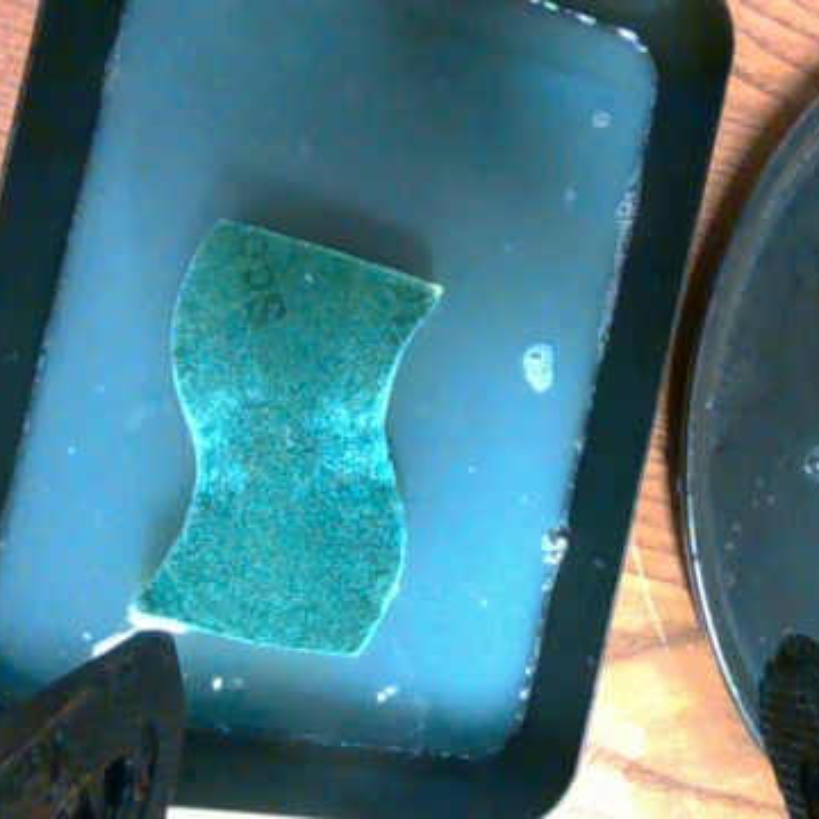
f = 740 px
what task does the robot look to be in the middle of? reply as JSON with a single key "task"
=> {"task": "washing up, with a scrubber in a tray of soapy-looking water"}
In gripper-forward terms, how far away is the spot at pixel [499, 501] from the tips? Use a full sentence.
=> In the pointing direction, the distance still to close between the jaws and the spot at pixel [499, 501] is 14.0 cm.
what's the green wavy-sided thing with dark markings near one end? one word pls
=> Sponge
To grab the green sponge at pixel [287, 433], do I steer left or right? Use a full sentence.
=> Measured against the claw, the green sponge at pixel [287, 433] lies left.
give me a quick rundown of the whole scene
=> A dark rectangular tray of cloudy, bluish water sits on a wood-grain surface, with a green wavy-edged sponge in it. Part of a dark round dish or pan is visible on the right. Dark textured gripper fingers poke in at the bottom left and bottom right corners.
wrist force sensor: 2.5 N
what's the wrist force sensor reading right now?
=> 2.5 N
Along the approach axis, how far is the green sponge at pixel [287, 433] ahead of the jaws? Use a full sentence.
=> Projected onto the approach axis, the distance from the fingertips to the green sponge at pixel [287, 433] comes to 13.0 cm.
